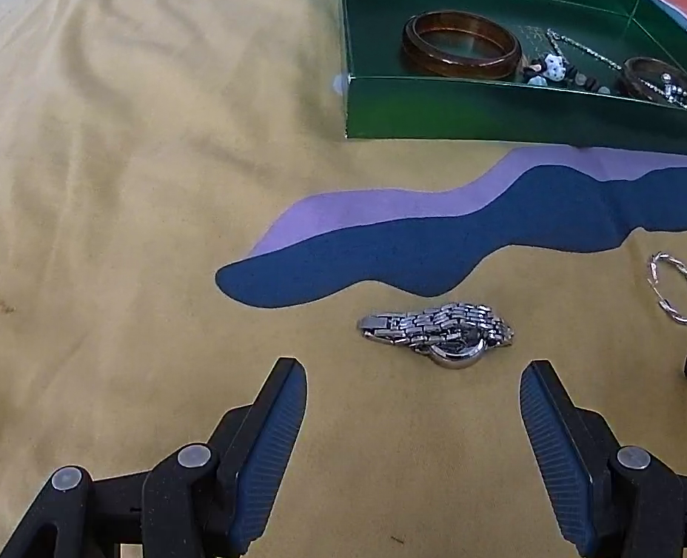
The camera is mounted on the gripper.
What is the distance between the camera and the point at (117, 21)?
Roughly 29.0 centimetres.
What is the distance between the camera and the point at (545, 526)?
Roughly 11.9 centimetres.
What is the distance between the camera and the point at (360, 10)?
Roughly 29.1 centimetres.
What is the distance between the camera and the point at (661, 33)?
Roughly 29.9 centimetres.
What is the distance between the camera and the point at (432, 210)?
Roughly 18.7 centimetres.
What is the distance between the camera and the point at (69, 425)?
Roughly 13.6 centimetres.
